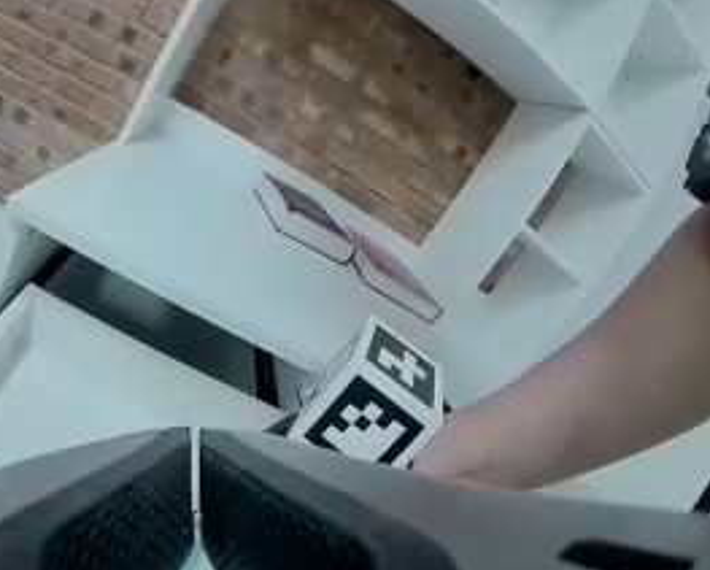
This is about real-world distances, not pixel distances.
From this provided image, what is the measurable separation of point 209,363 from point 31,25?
850 mm

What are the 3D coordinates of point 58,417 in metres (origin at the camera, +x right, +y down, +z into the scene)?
(-0.288, 0.149, 0.337)

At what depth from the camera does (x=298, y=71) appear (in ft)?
2.766

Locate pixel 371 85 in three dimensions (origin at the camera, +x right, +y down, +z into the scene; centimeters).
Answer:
(5.9, -45.4, 90.9)

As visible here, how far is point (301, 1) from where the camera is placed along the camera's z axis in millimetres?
773

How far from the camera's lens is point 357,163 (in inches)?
38.86

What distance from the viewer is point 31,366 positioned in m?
0.349

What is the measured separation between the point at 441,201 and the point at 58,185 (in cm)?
95.0

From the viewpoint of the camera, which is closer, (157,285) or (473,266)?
(157,285)

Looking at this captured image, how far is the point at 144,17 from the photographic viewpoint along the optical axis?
0.687 meters

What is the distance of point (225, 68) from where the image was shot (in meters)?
0.789

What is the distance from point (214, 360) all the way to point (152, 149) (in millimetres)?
374

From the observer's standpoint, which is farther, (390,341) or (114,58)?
(114,58)

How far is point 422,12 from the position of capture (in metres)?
0.772

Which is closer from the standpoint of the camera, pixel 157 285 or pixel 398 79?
pixel 157 285

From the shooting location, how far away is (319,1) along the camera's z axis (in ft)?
2.577

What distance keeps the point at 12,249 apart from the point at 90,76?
67.7 cm
